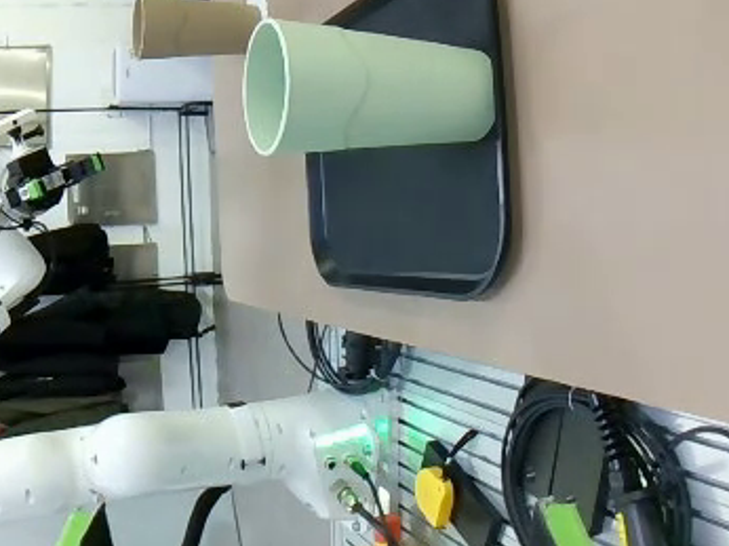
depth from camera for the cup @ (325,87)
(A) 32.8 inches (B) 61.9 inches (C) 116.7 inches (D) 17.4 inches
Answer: (D)
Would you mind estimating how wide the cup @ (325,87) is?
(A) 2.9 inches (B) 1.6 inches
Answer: (A)
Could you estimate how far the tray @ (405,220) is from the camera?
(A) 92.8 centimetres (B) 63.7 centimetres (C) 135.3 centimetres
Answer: (B)
